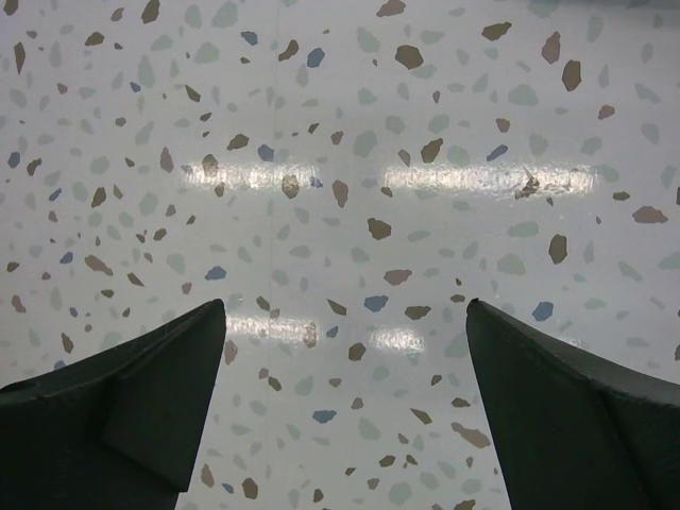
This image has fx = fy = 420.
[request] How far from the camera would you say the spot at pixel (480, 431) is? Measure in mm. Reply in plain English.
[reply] The camera is separated from the spot at pixel (480, 431) by 313 mm.
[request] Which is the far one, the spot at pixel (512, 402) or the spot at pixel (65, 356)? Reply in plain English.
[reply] Seen from the camera, of the spot at pixel (512, 402) and the spot at pixel (65, 356) the further one is the spot at pixel (65, 356).
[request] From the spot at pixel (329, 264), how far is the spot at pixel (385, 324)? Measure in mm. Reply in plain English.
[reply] The actual distance between the spot at pixel (329, 264) and the spot at pixel (385, 324) is close to 63 mm.
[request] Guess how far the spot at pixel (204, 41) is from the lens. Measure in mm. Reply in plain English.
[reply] Seen from the camera, the spot at pixel (204, 41) lies at a depth of 333 mm.
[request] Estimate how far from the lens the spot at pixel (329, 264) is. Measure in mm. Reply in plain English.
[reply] In camera coordinates, the spot at pixel (329, 264) has a depth of 327 mm.
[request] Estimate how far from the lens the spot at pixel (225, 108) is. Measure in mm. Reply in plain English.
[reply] The depth of the spot at pixel (225, 108) is 334 mm.
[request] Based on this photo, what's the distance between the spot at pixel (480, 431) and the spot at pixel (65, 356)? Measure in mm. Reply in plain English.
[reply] In the real scene, the spot at pixel (480, 431) and the spot at pixel (65, 356) are separated by 371 mm, point to point.
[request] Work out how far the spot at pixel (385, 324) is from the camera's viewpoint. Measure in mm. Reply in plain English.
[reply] The z-distance from the camera to the spot at pixel (385, 324) is 322 mm.
